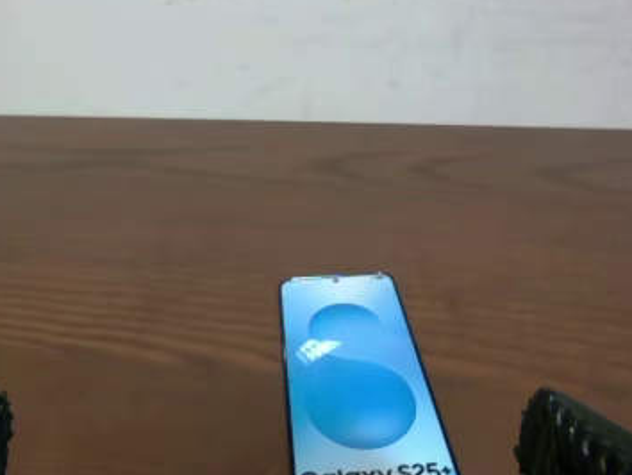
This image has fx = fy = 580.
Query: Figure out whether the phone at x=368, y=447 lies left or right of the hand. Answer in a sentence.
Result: Measured against the claw, the phone lies right.
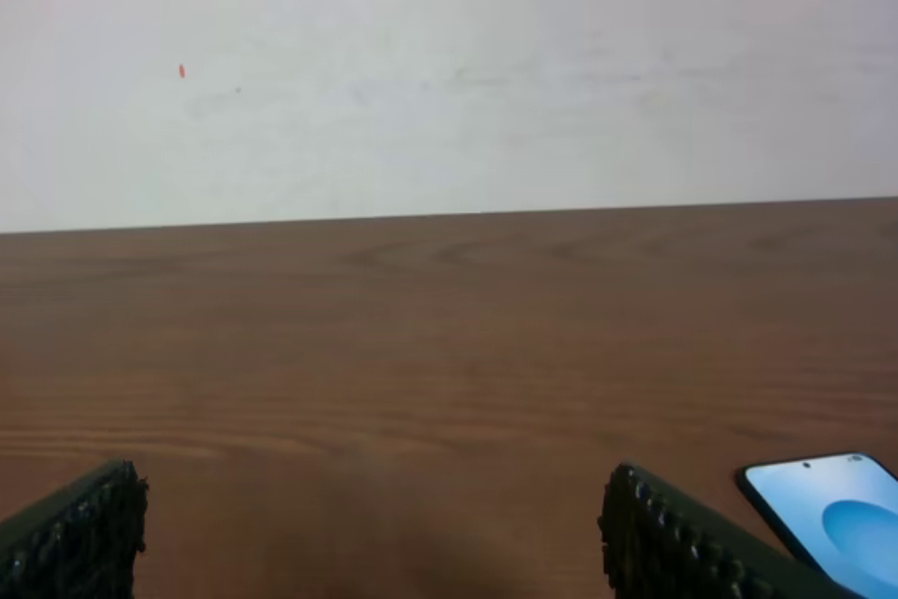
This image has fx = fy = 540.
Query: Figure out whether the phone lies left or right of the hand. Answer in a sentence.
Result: Measured against the claw, the phone lies right.
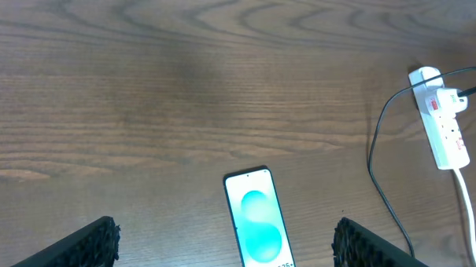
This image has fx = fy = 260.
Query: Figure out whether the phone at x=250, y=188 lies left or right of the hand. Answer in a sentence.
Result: Measured against the claw, the phone lies right.
